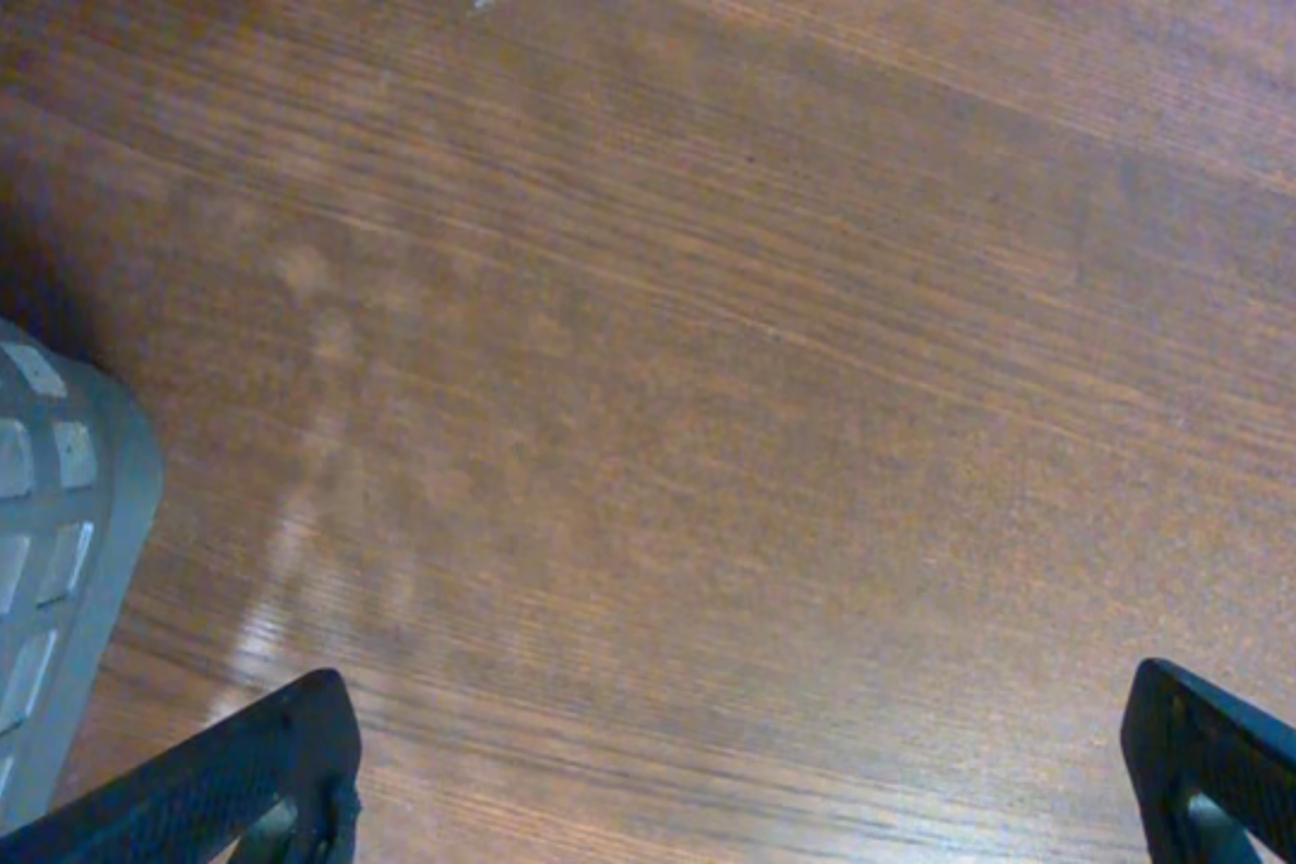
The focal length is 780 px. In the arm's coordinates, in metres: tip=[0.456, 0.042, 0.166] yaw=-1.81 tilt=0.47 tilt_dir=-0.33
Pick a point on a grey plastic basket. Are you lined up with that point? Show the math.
Grey plastic basket: at (68, 464)
Spot straight below the gripper: (718, 539)
Error right in the picture ≈ -0.172 m
Error up in the picture ≈ 0.025 m
Picture right, in the arm's axes = (cos(yaw), sin(yaw)) = (cos(-1.81), sin(-1.81)) = (-0.237, -0.972)
Picture up, in the arm's axes = (-sin(yaw), cos(yaw)) = (0.972, -0.237)
Move = error right × picture right + error up × picture up = -0.172 × (-0.237, -0.972) + 0.025 × (0.972, -0.237) = (0.065, 0.161) m
Goal = tip + move = (0.456, 0.042) + (0.065, 0.161) = (0.521, 0.203) m
Distance to move = √(0.065² + 0.161²) = 0.174 m
Lined up (within 0.02 m)? 0.174 ≥ 0.02, so no
